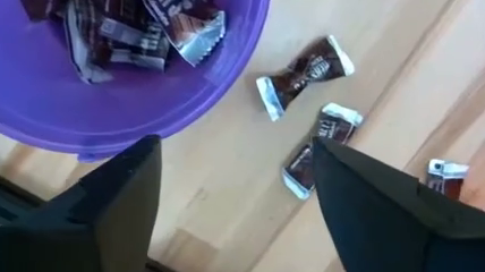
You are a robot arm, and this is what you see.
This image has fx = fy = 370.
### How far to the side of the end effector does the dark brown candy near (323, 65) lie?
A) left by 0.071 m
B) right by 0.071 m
B) right by 0.071 m

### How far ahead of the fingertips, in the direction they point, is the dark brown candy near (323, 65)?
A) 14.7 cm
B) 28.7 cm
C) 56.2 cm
A) 14.7 cm

